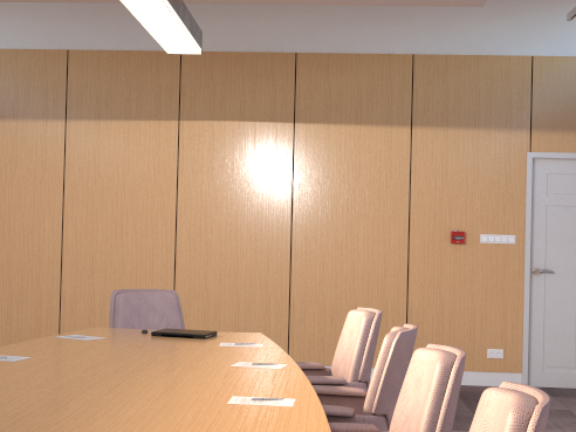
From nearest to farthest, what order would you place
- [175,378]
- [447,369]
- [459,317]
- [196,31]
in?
[447,369]
[175,378]
[196,31]
[459,317]

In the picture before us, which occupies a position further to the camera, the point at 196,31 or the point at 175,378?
the point at 196,31

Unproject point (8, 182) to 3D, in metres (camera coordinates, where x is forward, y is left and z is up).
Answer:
(9.80, 2.66, 0.32)

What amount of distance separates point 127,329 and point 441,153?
4379 millimetres

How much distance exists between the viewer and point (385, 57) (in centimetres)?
968

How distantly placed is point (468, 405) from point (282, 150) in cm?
290

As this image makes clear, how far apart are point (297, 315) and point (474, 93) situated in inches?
103

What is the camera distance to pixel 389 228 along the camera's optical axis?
31.7ft

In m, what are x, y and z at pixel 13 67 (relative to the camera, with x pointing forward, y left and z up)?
(9.82, 2.62, 1.42)

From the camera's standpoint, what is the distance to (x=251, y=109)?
9.72 metres

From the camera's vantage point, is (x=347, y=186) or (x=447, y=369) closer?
(x=447, y=369)

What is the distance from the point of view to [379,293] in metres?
9.64

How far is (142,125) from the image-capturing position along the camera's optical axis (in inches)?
384

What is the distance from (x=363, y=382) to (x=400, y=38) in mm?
5005

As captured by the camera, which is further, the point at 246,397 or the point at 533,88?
the point at 533,88

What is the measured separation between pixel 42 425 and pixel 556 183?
7321 mm

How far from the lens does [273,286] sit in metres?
9.68

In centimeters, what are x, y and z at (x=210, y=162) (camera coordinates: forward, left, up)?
(973, 73, 51)

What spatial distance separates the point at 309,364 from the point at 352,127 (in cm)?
420

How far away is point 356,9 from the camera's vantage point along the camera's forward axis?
382 inches

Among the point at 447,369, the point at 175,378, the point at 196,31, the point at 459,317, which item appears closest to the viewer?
the point at 447,369

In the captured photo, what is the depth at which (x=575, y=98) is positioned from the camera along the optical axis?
961cm

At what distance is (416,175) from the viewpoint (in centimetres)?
965
